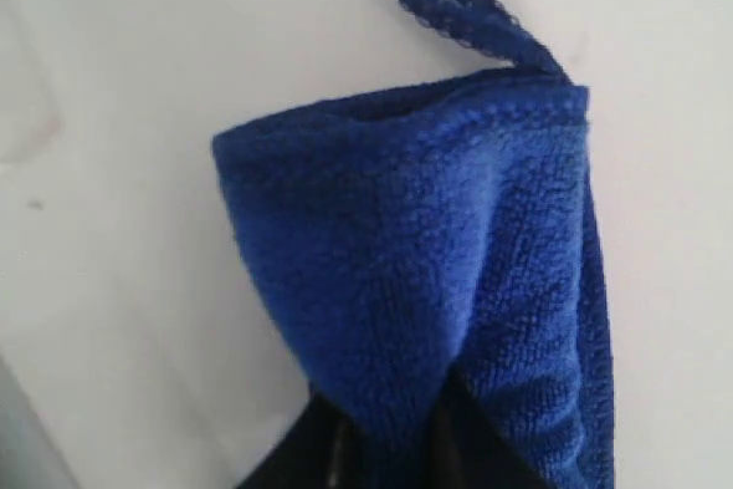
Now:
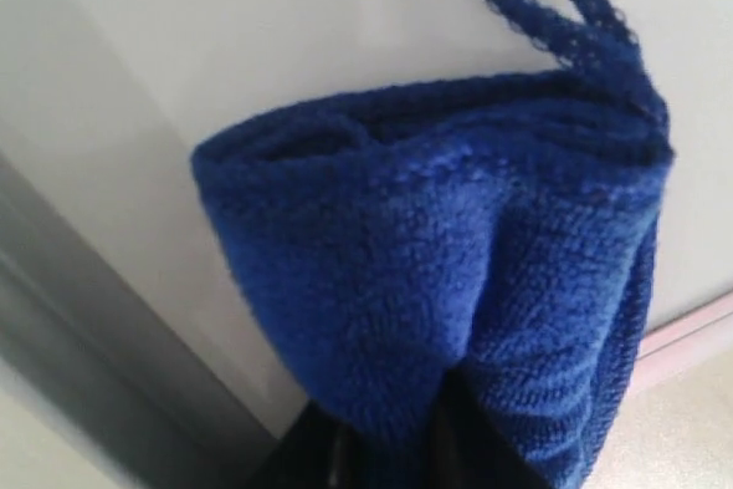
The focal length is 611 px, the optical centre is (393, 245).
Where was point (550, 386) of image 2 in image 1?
moved
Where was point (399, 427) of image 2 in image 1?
moved
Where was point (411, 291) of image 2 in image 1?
moved
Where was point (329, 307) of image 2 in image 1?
moved
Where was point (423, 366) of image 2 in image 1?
moved
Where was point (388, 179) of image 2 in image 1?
moved
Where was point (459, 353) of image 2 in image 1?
moved
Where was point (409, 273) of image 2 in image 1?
moved
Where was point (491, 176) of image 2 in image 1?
moved
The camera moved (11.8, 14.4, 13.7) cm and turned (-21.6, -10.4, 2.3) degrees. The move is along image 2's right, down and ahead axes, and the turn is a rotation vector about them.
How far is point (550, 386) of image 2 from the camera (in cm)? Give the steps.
In image 1: it moved, so can't triangulate
Depth ≈ 10.2 cm
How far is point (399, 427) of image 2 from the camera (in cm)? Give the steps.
In image 1: it moved, so can't triangulate
Depth ≈ 9.0 cm
